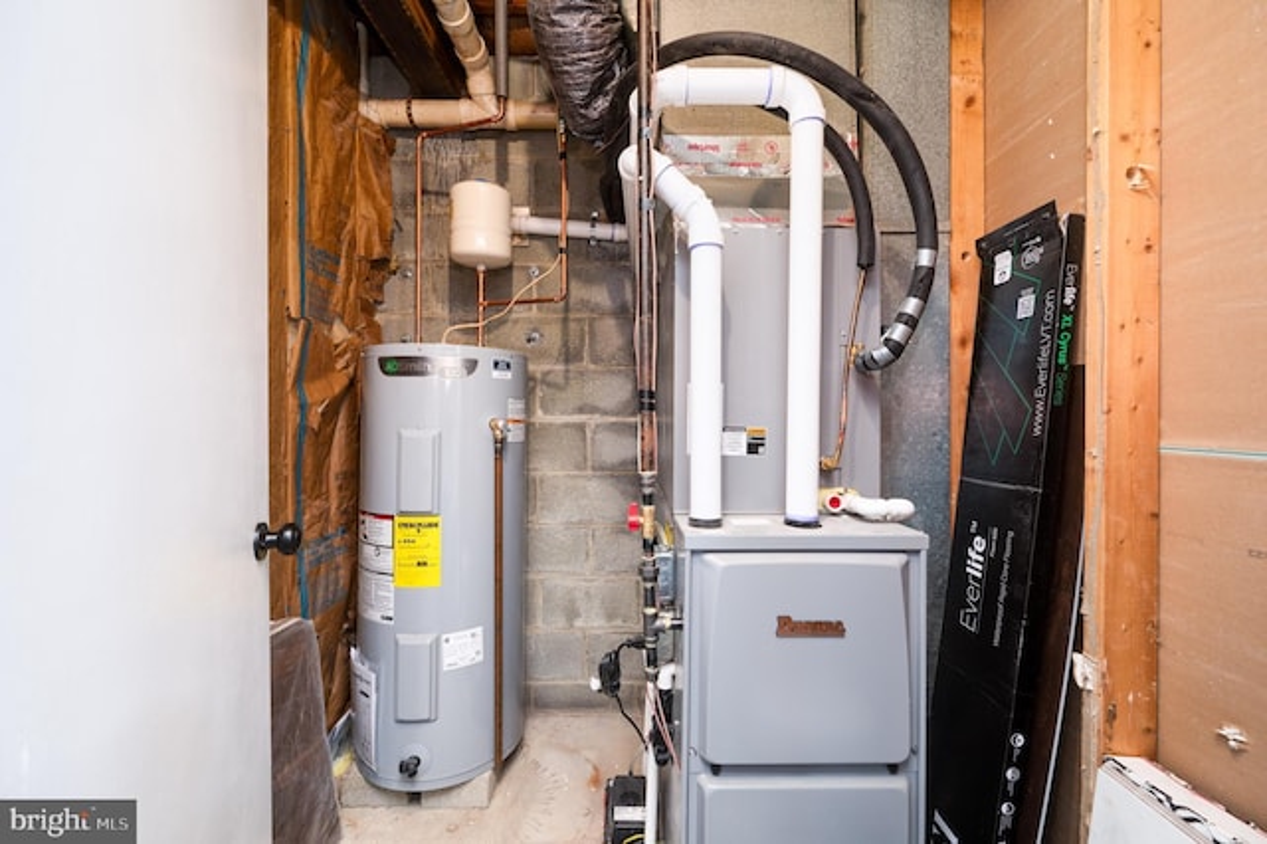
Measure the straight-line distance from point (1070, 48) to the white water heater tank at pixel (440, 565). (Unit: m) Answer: 1.890
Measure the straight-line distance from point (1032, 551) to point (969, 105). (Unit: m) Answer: 1.130
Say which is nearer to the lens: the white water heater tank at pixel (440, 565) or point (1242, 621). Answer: point (1242, 621)
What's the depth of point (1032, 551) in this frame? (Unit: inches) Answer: 48.8
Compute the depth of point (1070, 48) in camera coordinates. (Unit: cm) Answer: 128.1
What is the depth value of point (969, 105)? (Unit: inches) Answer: 60.8
